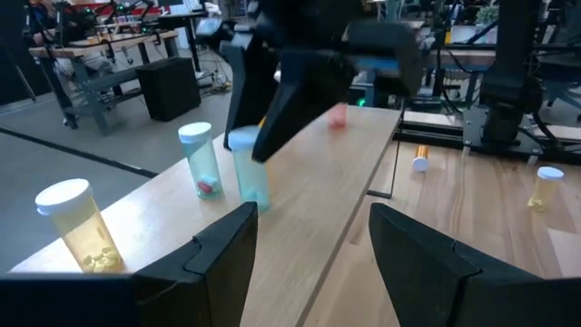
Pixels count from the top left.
Need the like bottle at pixel (201, 159)'s length.
Answer:
6.5 cm.
To pick up the like bottle at pixel (201, 159), how wide is it across?
Answer:
2.2 cm.
closer to camera: the yellow bottle at pixel (78, 226) or the like bottle at pixel (201, 159)?
Answer:
The yellow bottle.
I want to know how far the pale green medicine bottle at pixel (250, 177) is from the camera.
Answer:
22.8 cm.
